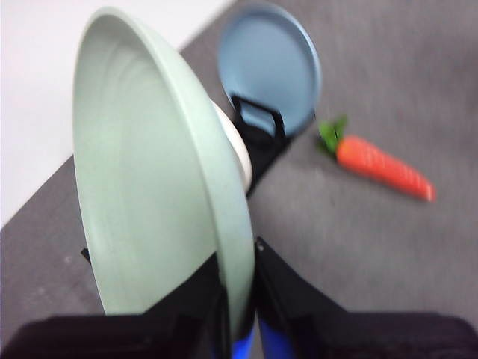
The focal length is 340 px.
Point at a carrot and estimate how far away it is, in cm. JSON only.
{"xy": [355, 153], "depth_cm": 48.8}
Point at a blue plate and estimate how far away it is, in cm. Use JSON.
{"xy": [269, 66], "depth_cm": 53.7}
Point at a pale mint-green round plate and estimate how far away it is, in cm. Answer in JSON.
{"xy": [163, 205], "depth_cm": 19.1}
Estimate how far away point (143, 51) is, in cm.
16.2
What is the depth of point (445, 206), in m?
0.443
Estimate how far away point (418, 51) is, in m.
0.591
